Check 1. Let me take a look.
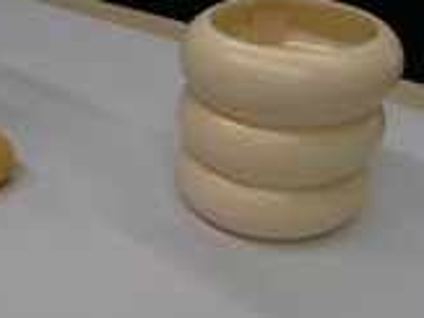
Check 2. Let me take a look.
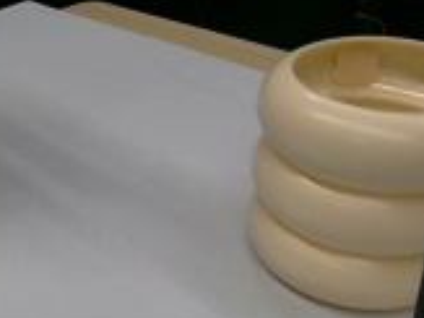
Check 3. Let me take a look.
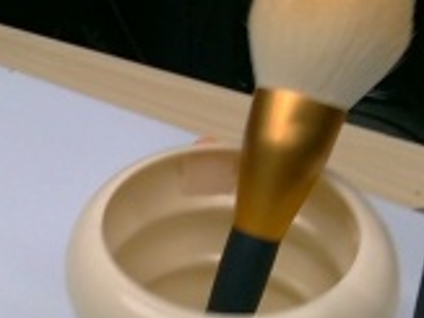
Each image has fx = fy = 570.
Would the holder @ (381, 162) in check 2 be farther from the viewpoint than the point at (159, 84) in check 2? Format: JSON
{"result": false}

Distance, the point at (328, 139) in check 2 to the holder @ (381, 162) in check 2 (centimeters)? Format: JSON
{"result_cm": 2.1}

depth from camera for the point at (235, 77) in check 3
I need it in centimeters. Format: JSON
{"result_cm": 148.7}

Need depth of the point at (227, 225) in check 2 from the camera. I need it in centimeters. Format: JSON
{"result_cm": 32.0}

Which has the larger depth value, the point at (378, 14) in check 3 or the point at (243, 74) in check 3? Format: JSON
{"result": "point at (243, 74) in check 3"}

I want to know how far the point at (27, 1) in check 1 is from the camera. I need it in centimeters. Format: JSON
{"result_cm": 60.4}

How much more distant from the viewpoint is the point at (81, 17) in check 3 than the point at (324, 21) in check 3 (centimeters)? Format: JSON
{"result_cm": 121.2}

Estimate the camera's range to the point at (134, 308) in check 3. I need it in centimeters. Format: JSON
{"result_cm": 14.9}

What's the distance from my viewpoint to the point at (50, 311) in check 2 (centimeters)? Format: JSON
{"result_cm": 26.0}

